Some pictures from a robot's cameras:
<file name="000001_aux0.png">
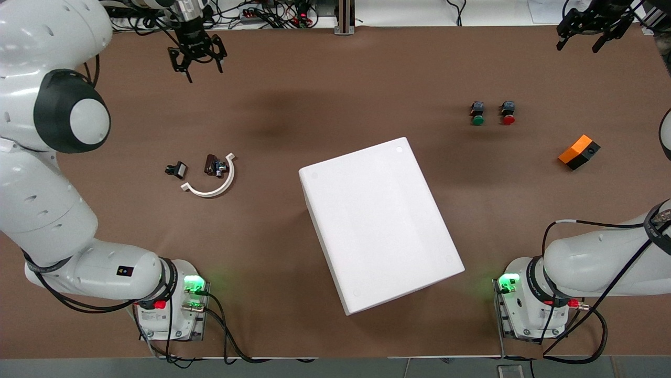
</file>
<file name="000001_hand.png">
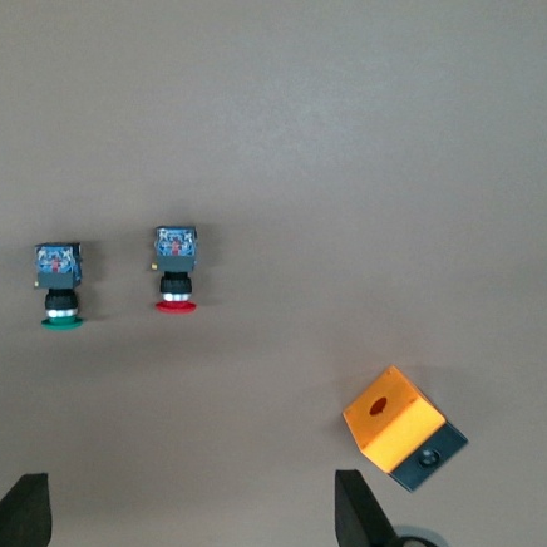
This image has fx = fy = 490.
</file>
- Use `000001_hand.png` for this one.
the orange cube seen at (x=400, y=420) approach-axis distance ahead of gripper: 9.6 inches
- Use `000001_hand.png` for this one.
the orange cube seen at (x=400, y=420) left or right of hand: right
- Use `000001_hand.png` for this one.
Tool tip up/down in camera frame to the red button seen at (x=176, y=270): up
